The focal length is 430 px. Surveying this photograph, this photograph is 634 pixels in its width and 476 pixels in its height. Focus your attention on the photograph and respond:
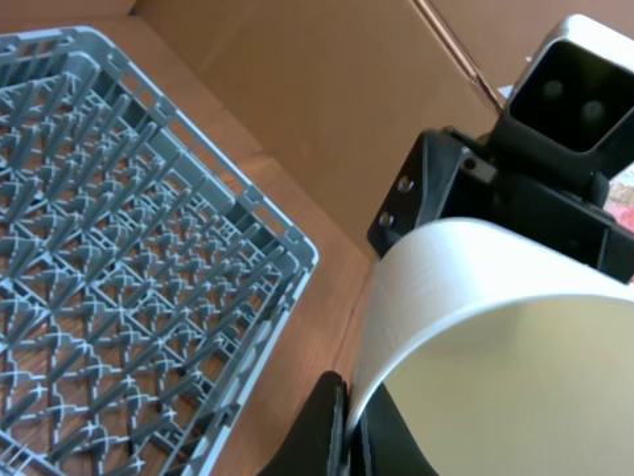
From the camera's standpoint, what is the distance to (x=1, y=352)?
43.9cm

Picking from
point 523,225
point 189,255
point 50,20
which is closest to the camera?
point 523,225

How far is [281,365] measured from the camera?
2.247 feet

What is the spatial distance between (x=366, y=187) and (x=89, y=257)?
59.6 centimetres

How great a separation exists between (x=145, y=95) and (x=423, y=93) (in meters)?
0.505

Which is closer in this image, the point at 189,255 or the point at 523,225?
the point at 523,225

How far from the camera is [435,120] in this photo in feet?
2.808

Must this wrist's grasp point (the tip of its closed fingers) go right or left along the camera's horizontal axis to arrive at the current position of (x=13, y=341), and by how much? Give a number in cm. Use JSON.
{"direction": "left", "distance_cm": 30.6}

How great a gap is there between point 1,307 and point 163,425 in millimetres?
207

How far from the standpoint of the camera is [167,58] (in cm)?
91.8

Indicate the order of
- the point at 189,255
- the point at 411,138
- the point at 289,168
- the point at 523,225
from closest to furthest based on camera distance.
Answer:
the point at 523,225
the point at 189,255
the point at 411,138
the point at 289,168

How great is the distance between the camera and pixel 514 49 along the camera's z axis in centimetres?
76.0

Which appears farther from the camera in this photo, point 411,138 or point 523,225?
point 411,138

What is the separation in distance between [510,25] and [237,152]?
0.577 metres

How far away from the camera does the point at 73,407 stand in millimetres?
449

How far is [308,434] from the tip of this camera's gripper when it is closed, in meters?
0.031

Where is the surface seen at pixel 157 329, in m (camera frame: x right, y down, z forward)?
(-0.200, 0.116, 0.558)

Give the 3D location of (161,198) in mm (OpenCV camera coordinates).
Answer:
(-235, -60, 675)

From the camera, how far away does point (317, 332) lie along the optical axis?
78.2cm

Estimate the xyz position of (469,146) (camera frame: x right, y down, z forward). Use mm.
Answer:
(79, -47, 216)

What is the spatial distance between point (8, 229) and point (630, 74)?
584 mm

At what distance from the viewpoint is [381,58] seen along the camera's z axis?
0.833 metres

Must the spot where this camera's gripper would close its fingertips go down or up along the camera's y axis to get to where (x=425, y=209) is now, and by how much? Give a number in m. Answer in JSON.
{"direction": "up", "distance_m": 0.045}

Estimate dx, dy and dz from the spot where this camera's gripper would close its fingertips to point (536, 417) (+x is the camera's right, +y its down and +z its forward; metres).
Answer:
(0.052, 0.014, 0.014)

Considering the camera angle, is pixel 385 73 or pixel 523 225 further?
pixel 385 73

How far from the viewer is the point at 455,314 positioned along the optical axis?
67 mm

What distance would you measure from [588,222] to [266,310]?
0.542 meters
